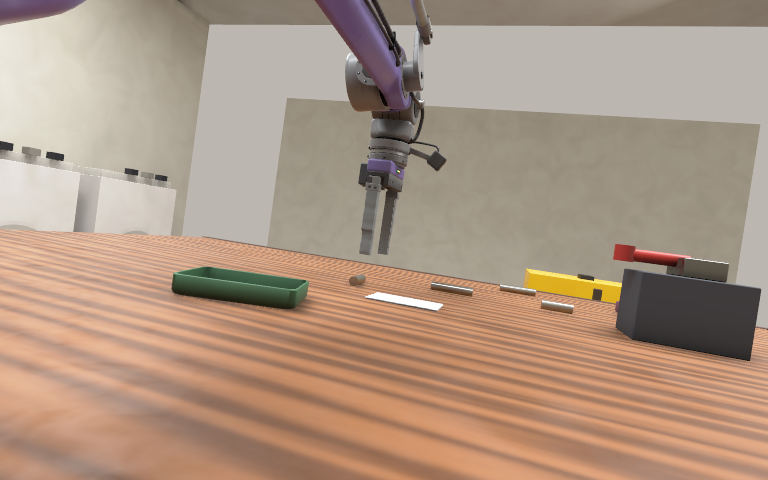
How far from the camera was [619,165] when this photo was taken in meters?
6.325

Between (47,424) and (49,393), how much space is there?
3.2 cm

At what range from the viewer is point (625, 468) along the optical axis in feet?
0.666

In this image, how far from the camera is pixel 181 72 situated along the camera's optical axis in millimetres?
4747

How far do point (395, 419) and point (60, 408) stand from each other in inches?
5.91

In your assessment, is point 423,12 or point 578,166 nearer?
point 423,12

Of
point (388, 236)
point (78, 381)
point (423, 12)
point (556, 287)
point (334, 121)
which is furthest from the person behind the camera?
point (334, 121)

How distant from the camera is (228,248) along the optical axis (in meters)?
1.060

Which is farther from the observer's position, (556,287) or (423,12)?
(556,287)

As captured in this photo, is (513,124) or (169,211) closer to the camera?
(169,211)

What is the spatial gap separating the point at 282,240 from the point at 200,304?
24.820 ft

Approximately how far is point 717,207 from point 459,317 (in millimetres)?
7085

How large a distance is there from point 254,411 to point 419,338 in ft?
0.716

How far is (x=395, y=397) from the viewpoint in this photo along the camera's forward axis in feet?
0.823

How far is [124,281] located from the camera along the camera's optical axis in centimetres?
47.7

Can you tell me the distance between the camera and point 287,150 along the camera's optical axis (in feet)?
25.614

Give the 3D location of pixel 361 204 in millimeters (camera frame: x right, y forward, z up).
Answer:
(-385, 7402, 607)

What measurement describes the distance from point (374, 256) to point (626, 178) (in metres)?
4.003

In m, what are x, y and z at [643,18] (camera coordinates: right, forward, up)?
(2.213, 3.692, 1.889)

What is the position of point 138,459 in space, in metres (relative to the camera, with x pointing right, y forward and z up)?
(-0.089, 0.157, -0.080)

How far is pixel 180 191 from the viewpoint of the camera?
16.336ft

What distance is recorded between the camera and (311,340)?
34.6cm

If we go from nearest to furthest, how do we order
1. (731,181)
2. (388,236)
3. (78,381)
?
(78,381) < (388,236) < (731,181)
